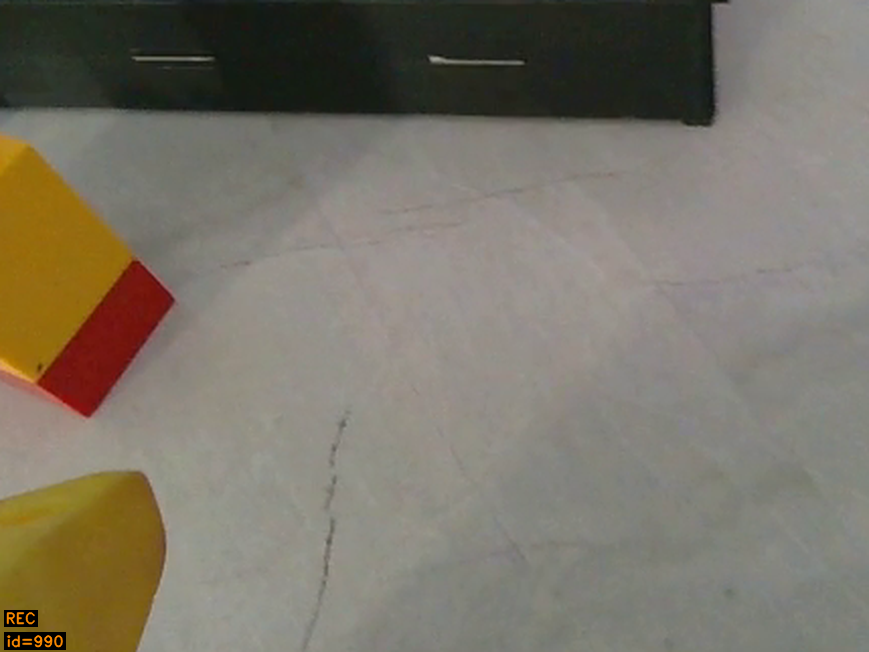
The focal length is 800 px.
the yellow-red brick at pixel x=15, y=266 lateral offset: Left: 10 centimeters
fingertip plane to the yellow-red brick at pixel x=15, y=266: 6 centimeters
